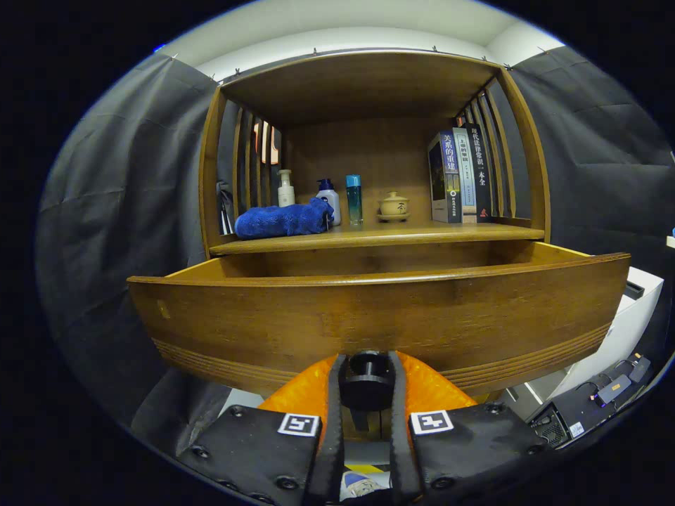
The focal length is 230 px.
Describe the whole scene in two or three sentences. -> A wide-angle view shows a wooden cabinet with an open drawer at the front and a shelf above it. On the shelf are a rolled blue cloth, several bottles, a small lidded cup and some upright books. Dark fabric hangs on both sides, and a black and orange gripper reaches in from the bottom.
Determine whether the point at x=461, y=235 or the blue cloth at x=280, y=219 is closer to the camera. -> The point at x=461, y=235
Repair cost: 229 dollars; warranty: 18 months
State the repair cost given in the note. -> 229 dollars
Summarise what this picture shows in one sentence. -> A robot gripper is in front of a wooden cabinet with an open drawer and a shelf of bottles, books and a blue cloth.
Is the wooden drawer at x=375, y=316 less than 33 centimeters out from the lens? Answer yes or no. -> Yes
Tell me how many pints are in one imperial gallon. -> There are eight pints in one imperial gallon.
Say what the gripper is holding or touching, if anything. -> Possibly the drawer's dark round knob
